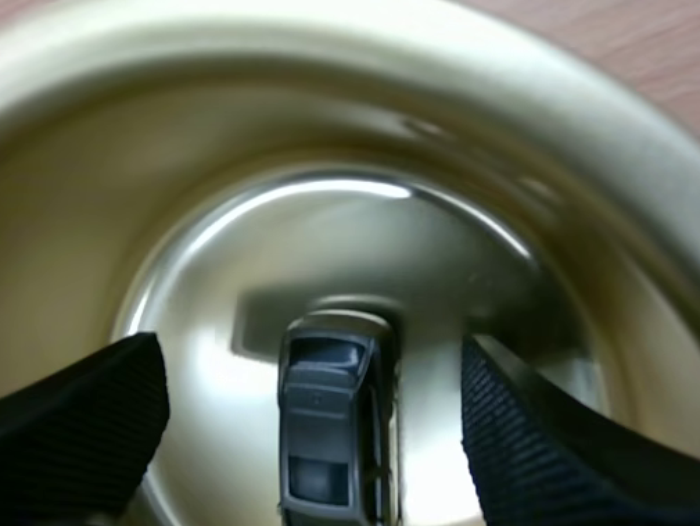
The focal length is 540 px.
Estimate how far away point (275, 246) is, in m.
0.135
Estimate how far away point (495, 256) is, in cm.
12.4
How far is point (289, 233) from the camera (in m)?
0.134
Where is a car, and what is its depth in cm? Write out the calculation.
Position in the image: (331, 426)
Endpoints: (279, 424), (390, 422)
Size in the image = sqrt((390 - 279)^2 + (424 - 422)^2) = 111 px
Actual size ≈ 2.5 cm
Distance = focal length * actual size / size in the image = 540 * 2.5 / 111 = 12.2 cm
